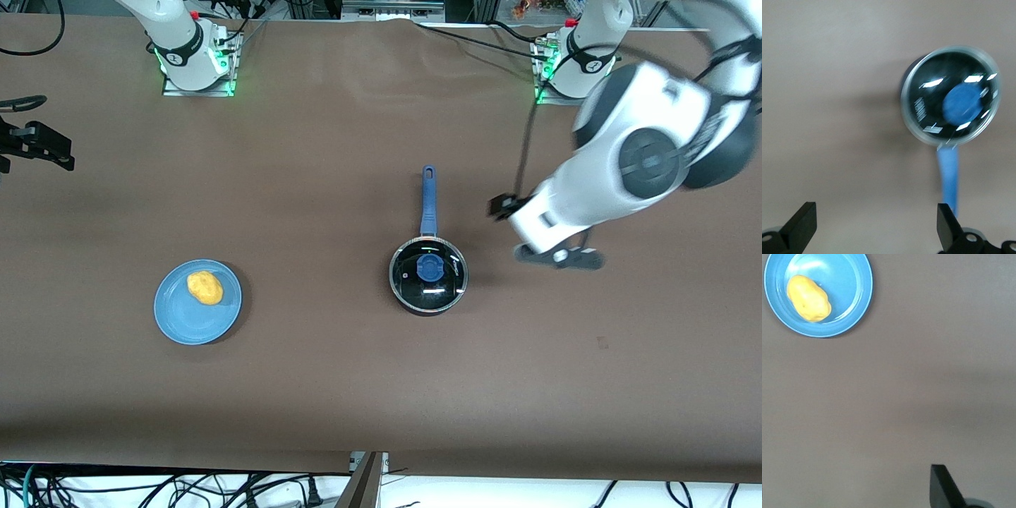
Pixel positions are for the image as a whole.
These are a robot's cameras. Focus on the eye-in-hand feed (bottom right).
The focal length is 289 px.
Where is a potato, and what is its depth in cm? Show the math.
Location: (809, 298)
Edges: (795, 275), (822, 320)
Apparent span = √((822 - 795)² + (320 - 275)²) = 52 px
Real span ≈ 8.9 cm
Distance = focal length · real span / apparent span = 289 · 8.9 / 52 = 49.5 cm
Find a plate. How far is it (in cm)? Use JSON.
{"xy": [848, 271], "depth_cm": 54.1}
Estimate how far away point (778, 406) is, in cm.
60.6
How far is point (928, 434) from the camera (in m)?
0.622
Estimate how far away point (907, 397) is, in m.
0.603
